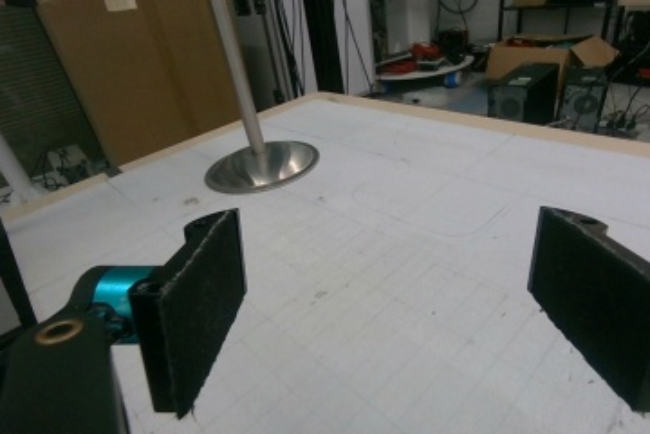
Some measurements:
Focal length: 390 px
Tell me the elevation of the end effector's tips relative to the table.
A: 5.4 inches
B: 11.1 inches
A: 5.4 inches

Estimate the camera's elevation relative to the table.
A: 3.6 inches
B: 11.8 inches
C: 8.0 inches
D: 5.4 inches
C: 8.0 inches

